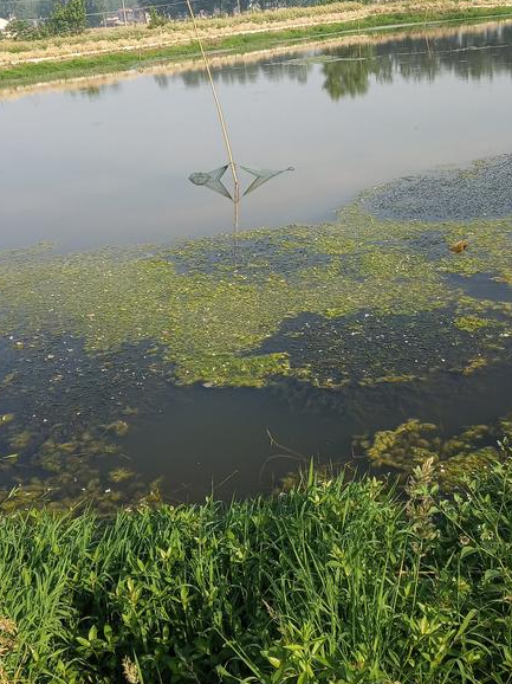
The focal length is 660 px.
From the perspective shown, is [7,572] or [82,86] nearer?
[7,572]

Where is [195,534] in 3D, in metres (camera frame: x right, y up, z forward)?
(-0.23, -0.74, 2.56)

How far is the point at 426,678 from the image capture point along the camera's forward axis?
5.74 ft

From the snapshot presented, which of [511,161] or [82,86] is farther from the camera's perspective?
[82,86]

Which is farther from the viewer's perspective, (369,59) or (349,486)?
(369,59)

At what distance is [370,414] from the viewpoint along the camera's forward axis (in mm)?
4113

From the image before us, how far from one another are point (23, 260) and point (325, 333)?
4.43 meters

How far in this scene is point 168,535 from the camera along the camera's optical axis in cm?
257

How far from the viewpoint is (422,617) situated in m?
1.82

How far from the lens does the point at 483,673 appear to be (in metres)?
1.85

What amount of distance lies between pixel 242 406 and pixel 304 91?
49.3 feet

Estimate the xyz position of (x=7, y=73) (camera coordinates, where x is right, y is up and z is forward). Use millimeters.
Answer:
(-10947, 11820, 28876)

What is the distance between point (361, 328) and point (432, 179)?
4.57 m

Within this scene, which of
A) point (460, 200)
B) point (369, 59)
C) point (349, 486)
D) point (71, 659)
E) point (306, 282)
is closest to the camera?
point (71, 659)

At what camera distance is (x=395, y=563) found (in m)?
2.14

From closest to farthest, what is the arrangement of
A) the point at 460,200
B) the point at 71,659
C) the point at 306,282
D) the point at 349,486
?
1. the point at 71,659
2. the point at 349,486
3. the point at 306,282
4. the point at 460,200

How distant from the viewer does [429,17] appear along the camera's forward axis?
3488cm

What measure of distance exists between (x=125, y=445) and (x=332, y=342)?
5.72 ft

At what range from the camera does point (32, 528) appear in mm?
2959

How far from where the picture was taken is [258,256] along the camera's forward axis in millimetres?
7025

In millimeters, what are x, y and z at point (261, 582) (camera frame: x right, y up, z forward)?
(21, -822, 2269)

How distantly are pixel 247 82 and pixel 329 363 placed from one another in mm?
18353

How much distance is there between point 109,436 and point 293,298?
88.1 inches
